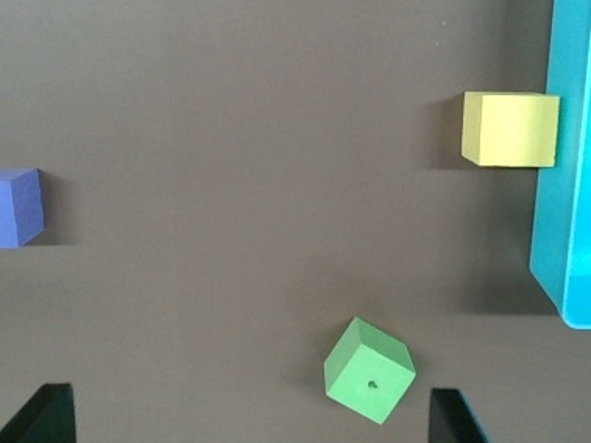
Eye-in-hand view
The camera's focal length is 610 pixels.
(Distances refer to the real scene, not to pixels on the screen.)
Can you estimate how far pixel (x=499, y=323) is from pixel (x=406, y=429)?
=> Approximately 14.7 cm.
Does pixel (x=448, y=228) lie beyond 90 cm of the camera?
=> No.
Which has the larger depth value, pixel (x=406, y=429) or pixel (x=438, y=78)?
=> Pixel (x=406, y=429).
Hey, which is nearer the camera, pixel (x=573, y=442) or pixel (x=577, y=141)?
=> Pixel (x=577, y=141).
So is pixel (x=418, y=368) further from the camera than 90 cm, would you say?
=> No.
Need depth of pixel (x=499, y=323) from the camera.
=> Approximately 60.4 cm.
